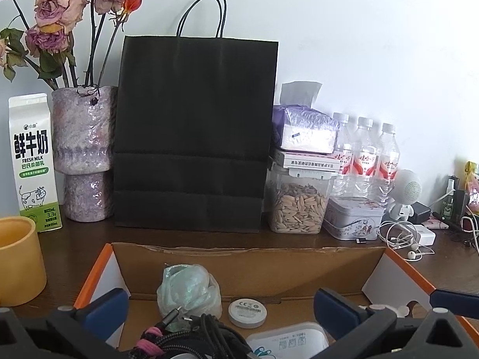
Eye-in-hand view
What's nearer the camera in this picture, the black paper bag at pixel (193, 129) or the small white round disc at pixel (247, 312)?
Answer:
small white round disc
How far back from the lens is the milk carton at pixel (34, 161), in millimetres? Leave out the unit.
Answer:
390
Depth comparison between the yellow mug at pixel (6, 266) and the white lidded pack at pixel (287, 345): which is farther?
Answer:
yellow mug
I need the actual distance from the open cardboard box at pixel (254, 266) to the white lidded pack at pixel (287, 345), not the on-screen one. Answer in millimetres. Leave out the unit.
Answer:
132
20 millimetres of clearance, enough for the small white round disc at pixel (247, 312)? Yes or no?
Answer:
no
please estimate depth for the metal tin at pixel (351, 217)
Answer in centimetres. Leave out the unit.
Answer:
49.1
